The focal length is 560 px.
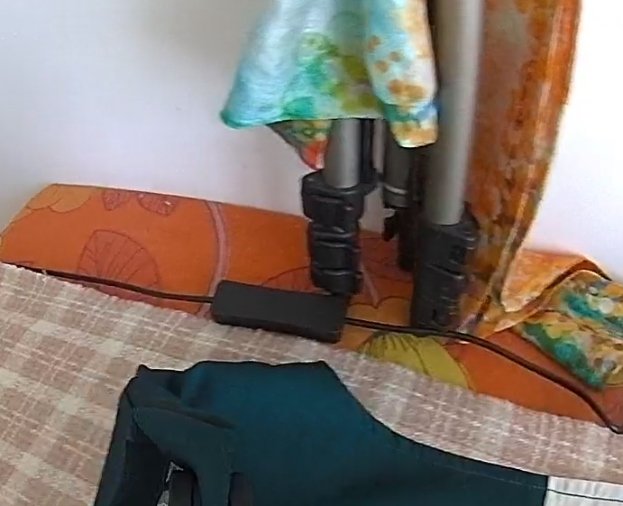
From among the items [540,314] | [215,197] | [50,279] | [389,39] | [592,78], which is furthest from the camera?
[215,197]

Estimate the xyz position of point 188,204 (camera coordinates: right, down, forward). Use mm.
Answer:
(-78, -32, 356)

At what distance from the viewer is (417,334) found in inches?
10.33

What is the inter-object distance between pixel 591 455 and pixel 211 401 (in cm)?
17.3

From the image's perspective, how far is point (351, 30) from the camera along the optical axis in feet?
0.55

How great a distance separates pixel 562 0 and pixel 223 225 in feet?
0.79

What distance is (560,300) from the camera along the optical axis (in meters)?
0.26

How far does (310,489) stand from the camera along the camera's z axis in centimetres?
21.0

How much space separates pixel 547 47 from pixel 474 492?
0.17 metres

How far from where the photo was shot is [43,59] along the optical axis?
0.997 ft

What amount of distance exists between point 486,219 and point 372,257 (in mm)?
87

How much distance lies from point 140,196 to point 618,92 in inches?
11.78

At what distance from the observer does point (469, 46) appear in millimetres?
165

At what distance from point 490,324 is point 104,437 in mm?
191

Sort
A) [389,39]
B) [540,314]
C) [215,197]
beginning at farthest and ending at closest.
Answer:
1. [215,197]
2. [540,314]
3. [389,39]

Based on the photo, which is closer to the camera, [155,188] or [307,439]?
[307,439]

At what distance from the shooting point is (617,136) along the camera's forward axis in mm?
215

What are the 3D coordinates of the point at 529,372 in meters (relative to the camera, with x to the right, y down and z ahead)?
(0.104, 0.051, 0.245)

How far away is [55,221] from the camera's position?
0.37m

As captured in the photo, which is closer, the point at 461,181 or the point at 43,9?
the point at 461,181

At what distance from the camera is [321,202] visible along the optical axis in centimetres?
23.3

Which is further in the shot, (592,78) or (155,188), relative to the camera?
(155,188)

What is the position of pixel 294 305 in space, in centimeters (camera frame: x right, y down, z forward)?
(-0.8, 2.6, 27.6)
